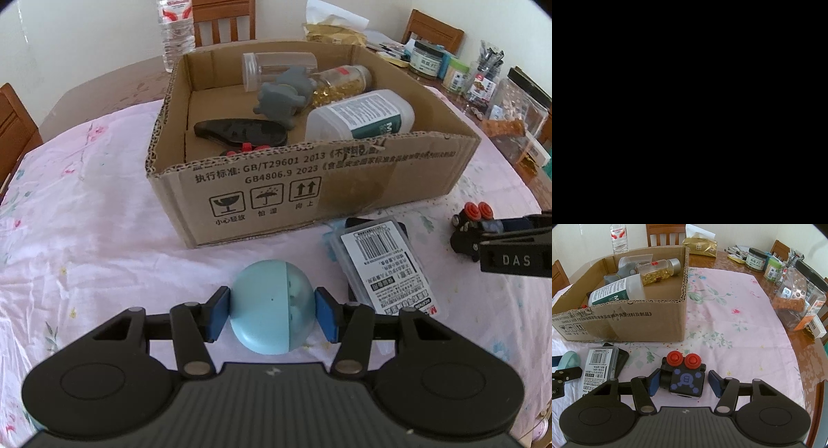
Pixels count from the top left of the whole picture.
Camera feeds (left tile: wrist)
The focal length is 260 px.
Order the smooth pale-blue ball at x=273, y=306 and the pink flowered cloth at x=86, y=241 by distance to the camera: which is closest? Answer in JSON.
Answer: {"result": "smooth pale-blue ball"}
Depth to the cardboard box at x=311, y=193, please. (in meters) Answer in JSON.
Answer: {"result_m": 0.160}
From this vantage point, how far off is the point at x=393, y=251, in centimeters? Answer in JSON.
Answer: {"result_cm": 16.0}
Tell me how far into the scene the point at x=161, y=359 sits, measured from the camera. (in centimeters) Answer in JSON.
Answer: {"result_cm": 13.6}
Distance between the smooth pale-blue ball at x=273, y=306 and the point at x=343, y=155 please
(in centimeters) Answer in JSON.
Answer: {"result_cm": 9.4}
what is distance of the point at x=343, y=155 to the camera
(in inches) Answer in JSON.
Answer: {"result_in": 5.5}
